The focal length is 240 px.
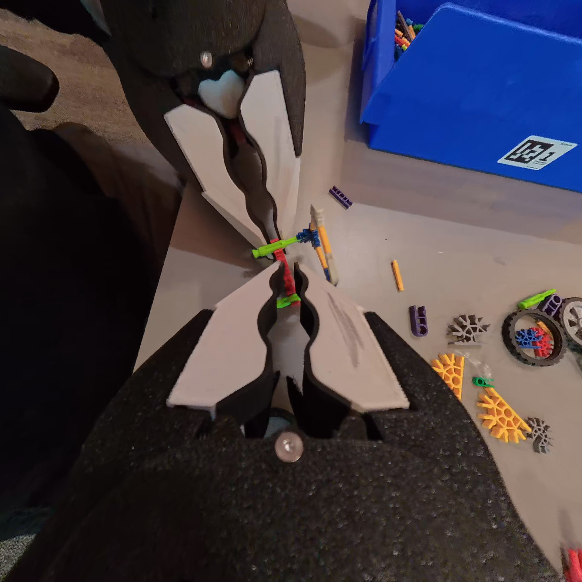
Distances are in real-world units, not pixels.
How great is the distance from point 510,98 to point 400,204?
0.09 m

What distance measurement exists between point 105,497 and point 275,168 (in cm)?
15.2

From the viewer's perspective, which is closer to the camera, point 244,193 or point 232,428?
point 232,428

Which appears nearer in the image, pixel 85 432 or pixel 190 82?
pixel 190 82

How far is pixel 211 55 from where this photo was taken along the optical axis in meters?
0.12

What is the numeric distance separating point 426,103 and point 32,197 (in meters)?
0.28

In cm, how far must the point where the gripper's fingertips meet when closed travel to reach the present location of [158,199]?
25.9

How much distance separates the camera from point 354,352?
0.257 feet

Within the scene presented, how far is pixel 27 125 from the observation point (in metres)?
0.96

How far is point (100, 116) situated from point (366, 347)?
58.12 inches

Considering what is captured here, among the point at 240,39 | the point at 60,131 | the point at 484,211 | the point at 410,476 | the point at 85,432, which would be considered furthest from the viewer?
the point at 60,131

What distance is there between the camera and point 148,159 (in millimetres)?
336

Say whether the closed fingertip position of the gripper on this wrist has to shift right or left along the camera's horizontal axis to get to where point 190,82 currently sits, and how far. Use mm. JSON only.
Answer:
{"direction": "left", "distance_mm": 51}

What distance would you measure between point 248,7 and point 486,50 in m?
0.14

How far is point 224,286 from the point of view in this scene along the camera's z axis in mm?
182

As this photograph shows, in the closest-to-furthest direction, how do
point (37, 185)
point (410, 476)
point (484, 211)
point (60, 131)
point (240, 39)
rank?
point (410, 476)
point (240, 39)
point (37, 185)
point (484, 211)
point (60, 131)

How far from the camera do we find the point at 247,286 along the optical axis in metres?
0.11

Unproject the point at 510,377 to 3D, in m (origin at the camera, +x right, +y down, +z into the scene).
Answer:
(0.168, 0.067, 0.187)

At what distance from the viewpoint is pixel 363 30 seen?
0.27 metres

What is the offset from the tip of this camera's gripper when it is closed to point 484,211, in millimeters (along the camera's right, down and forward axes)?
(178, -59, 73)

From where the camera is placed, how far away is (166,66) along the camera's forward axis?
116mm

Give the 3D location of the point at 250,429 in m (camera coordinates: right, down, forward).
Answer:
(-0.026, 0.090, 0.158)

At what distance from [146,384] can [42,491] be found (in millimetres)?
210

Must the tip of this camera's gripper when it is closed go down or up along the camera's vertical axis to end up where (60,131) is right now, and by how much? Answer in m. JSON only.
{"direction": "up", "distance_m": 0.187}

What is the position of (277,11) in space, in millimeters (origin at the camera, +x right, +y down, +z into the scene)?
(-6, -130, 114)

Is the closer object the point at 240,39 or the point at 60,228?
the point at 240,39

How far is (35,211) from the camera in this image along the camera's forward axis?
164 millimetres
